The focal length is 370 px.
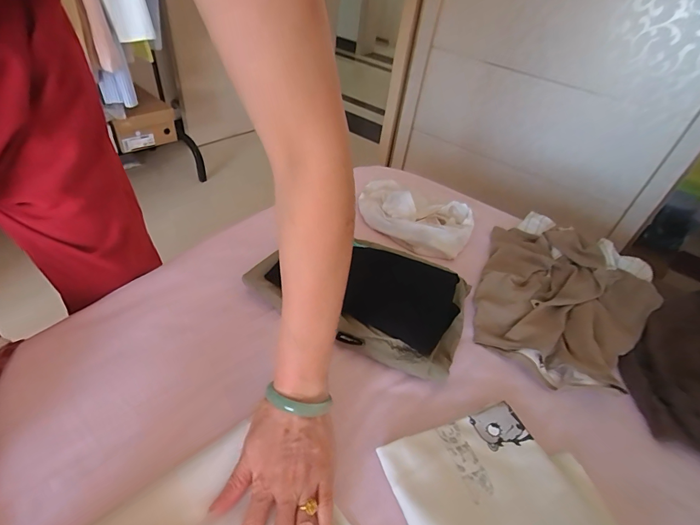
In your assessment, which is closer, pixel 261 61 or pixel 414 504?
pixel 261 61

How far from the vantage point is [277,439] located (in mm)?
339

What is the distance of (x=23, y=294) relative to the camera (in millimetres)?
1058

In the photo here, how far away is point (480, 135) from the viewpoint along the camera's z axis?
3.891ft

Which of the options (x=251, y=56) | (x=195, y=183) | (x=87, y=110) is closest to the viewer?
(x=251, y=56)

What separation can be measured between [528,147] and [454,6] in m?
0.493

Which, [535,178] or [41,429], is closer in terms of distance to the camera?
[41,429]

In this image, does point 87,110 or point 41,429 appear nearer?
point 41,429

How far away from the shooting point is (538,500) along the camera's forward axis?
1.171ft

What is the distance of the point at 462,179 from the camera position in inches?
49.76

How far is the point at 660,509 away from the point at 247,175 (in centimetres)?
161.7

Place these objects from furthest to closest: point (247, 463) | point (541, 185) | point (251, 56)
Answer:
point (541, 185) > point (247, 463) > point (251, 56)

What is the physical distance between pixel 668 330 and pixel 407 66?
0.963 metres

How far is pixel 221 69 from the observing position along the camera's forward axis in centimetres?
155.2

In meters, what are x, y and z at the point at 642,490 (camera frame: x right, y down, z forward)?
(0.310, 0.242, 0.392)

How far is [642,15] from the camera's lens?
790 millimetres

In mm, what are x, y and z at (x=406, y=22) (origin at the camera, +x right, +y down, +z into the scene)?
(168, -711, 1095)

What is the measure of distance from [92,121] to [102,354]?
28.2 cm

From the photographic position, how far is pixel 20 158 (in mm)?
394

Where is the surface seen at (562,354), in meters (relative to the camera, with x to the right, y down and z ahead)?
(0.287, 0.125, 0.499)

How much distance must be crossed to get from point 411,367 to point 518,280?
253mm

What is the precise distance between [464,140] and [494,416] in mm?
1004

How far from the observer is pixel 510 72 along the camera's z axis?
3.420 ft
